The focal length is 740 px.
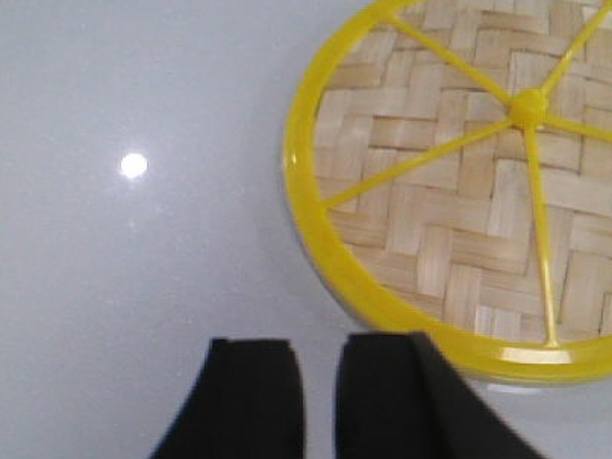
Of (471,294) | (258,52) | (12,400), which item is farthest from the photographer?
(258,52)

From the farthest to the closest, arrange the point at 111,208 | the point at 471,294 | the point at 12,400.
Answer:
1. the point at 111,208
2. the point at 12,400
3. the point at 471,294

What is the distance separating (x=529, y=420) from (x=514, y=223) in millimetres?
82

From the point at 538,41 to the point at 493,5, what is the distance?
34mm

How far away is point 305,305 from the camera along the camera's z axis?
34.5cm

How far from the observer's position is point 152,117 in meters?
0.39

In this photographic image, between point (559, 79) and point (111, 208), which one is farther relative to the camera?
point (111, 208)

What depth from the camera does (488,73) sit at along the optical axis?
0.34 metres

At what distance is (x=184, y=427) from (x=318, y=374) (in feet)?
0.80

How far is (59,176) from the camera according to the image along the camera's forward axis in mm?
381

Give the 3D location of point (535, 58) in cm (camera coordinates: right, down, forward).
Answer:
(10.7, -8.0, 34.6)

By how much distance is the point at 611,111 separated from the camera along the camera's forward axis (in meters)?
0.33

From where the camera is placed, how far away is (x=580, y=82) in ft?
1.11

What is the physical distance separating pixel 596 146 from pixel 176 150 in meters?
0.20

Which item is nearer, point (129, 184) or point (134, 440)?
point (134, 440)

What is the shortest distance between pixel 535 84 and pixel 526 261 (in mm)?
84

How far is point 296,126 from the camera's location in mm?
358

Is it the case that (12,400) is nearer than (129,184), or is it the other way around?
(12,400)

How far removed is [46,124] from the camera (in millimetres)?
394

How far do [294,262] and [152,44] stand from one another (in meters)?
0.15

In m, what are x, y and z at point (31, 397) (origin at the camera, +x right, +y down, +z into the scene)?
(-0.122, 0.074, 0.337)

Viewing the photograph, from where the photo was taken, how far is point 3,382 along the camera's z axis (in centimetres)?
34.1

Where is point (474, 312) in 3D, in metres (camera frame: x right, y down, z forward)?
(0.069, 0.034, 0.310)
